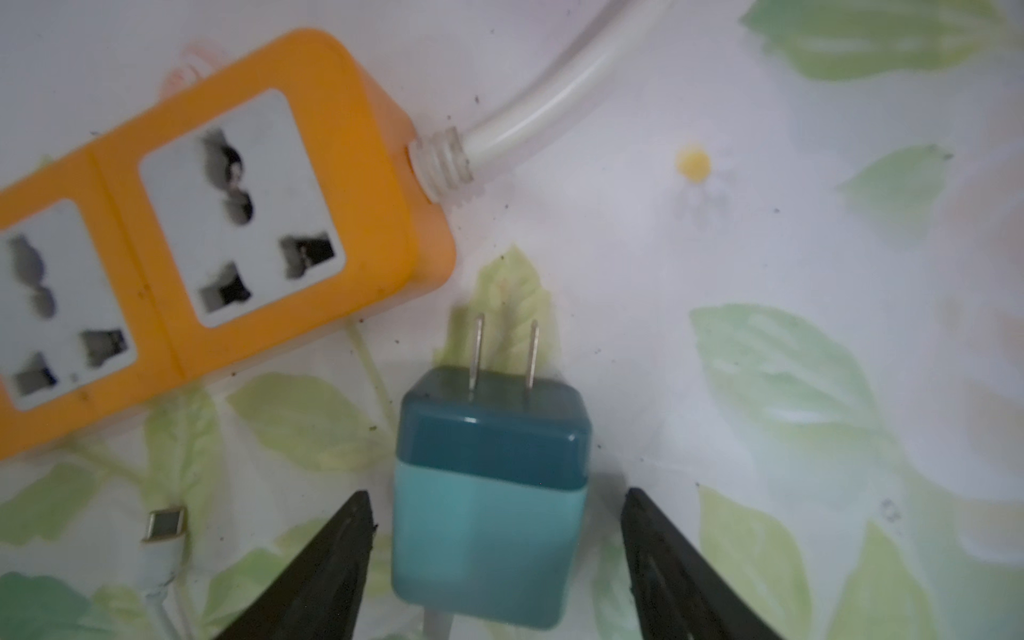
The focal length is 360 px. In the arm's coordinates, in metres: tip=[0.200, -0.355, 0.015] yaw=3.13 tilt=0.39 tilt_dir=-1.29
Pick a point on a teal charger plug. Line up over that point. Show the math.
Teal charger plug: pixel (489, 499)
Going straight down, the gripper lands at: (502, 512)
Offset right in the image ≈ -0.001 m
Offset up in the image ≈ 0.013 m
Image right, in the arm's axes = (cos(yaw), sin(yaw)) = (cos(3.13), sin(3.13)) = (-1.000, 0.012)
Image up, in the arm's axes = (-sin(yaw), cos(yaw)) = (-0.012, -1.000)
Move = offset right × image right + offset up × image up = -0.001 × (-1.000, 0.012) + 0.013 × (-0.012, -1.000) = (0.001, -0.013) m
New position = tip + move = (0.200, -0.355) + (0.001, -0.013) = (0.201, -0.368) m
Distance to move = √(0.001² + (-0.013)²) = 0.013 m
Lined up to begin with (within 0.02 m)? 0.013 < 0.02, so yes
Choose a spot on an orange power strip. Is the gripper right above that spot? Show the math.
Orange power strip: pixel (221, 233)
Going straight down, the gripper lands at: (502, 512)
Offset right in the image ≈ -0.053 m
Offset up in the image ≈ 0.066 m
Image right, in the arm's axes = (cos(yaw), sin(yaw)) = (cos(3.13), sin(3.13)) = (-1.000, 0.012)
Image up, in the arm's axes = (-sin(yaw), cos(yaw)) = (-0.012, -1.000)
Move = offset right × image right + offset up × image up = -0.053 × (-1.000, 0.012) + 0.066 × (-0.012, -1.000) = (0.052, -0.067) m
New position = tip + move = (0.200, -0.355) + (0.052, -0.067) = (0.252, -0.422) m
Distance to move = √(0.052² + (-0.067)²) = 0.085 m
Lined up (within 0.02 m)? 0.085 ≥ 0.02, so no
